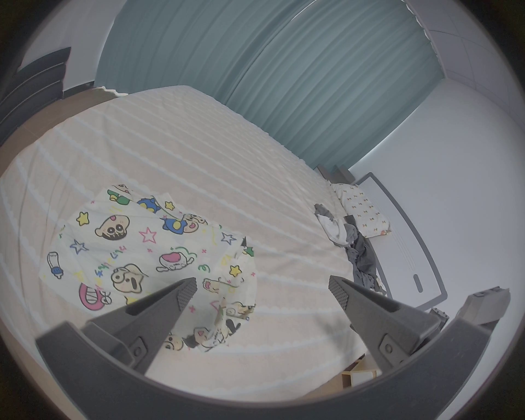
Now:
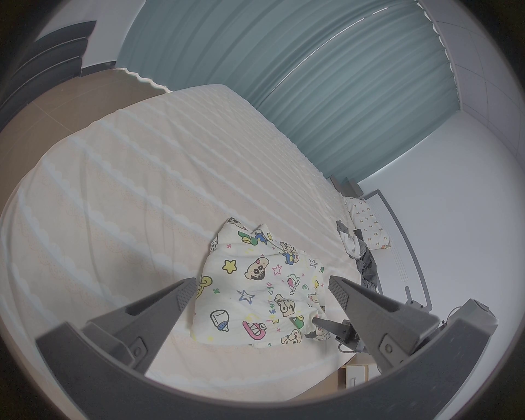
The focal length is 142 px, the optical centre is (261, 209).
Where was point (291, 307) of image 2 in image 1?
[132, 281]
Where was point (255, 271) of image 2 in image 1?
[110, 229]
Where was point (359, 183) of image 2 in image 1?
[350, 169]
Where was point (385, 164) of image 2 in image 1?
[375, 145]
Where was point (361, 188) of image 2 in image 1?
[352, 174]
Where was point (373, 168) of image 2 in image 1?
[363, 151]
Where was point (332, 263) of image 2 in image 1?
[297, 250]
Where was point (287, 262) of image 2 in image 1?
[167, 228]
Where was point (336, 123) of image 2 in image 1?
[312, 107]
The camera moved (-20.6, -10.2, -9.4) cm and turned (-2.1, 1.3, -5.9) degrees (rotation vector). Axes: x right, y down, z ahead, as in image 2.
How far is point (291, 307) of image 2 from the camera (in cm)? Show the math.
In image 1: (132, 281)
Lens distortion: too large to triangulate
Estimated depth ≈ 21.0 cm
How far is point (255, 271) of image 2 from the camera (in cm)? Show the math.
In image 1: (110, 229)
Lens distortion: too large to triangulate
Estimated depth ≈ 22.5 cm
